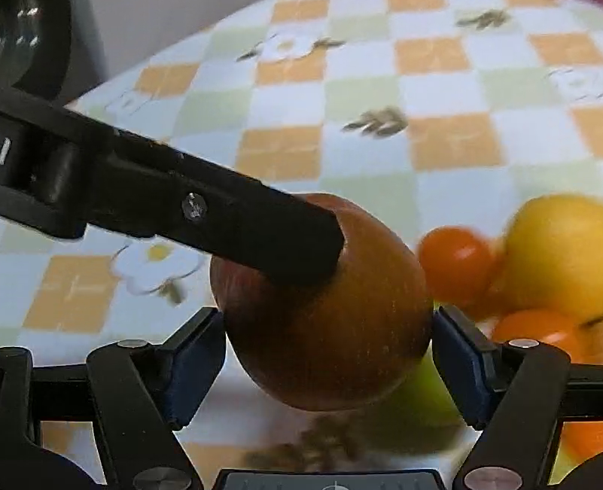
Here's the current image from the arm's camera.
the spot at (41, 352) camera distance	27.5 centimetres
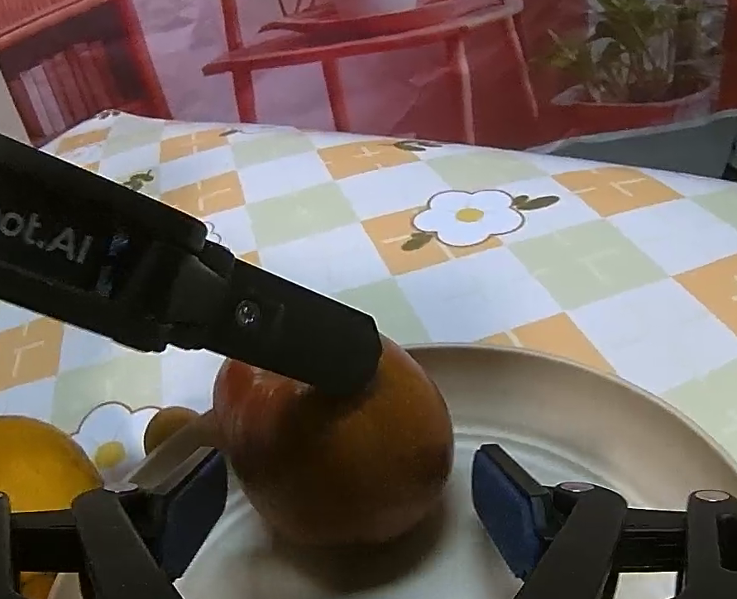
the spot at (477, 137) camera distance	91.5 centimetres
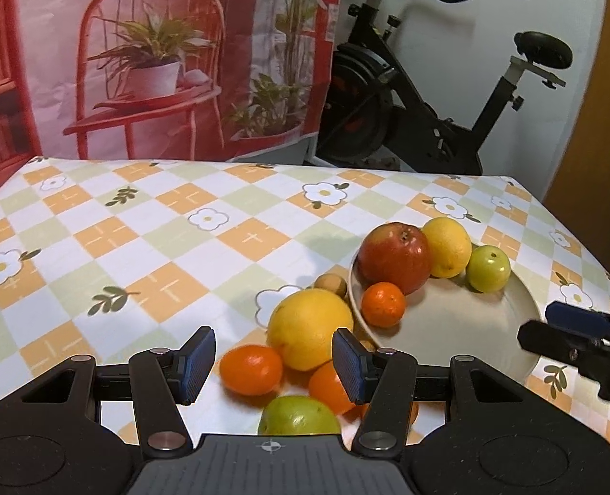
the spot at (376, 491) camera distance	4.9 centimetres
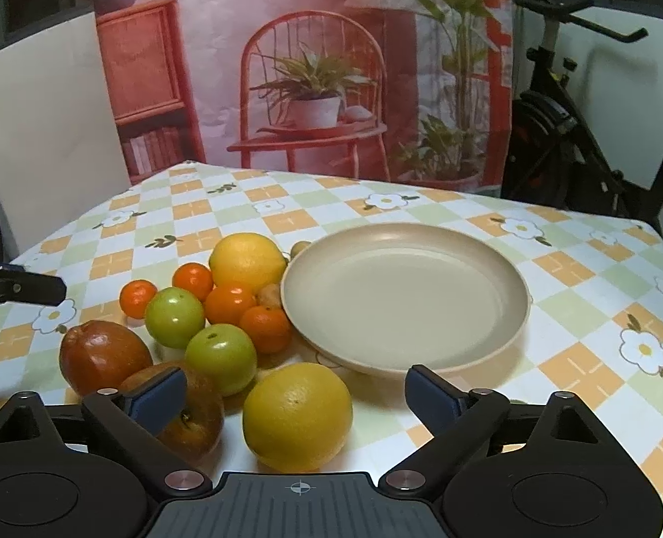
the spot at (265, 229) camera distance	42.9 centimetres
